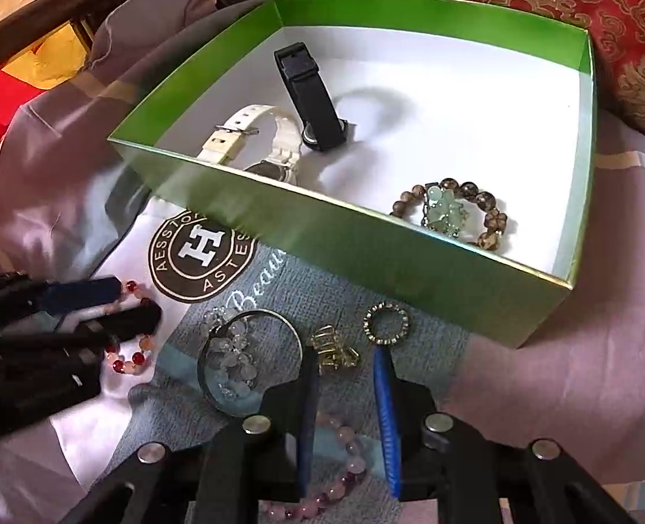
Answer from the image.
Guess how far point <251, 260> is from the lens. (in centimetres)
21.4 cm

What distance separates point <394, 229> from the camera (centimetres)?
11.7 cm

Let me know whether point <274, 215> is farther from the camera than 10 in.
no

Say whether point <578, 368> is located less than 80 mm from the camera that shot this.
no

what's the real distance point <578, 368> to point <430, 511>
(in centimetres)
9.6 cm

